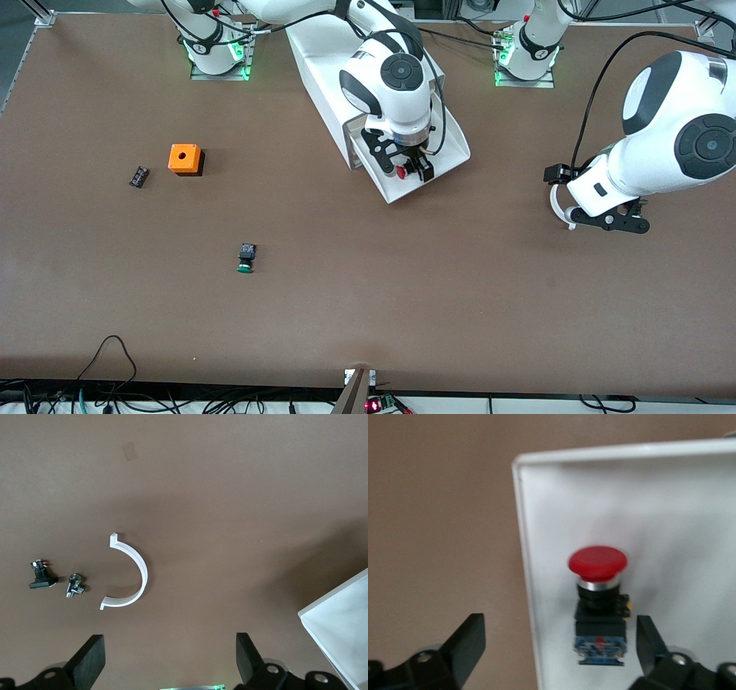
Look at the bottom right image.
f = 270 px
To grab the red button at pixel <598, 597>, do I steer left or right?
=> right
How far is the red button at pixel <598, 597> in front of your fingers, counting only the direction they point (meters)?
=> 0.021 m
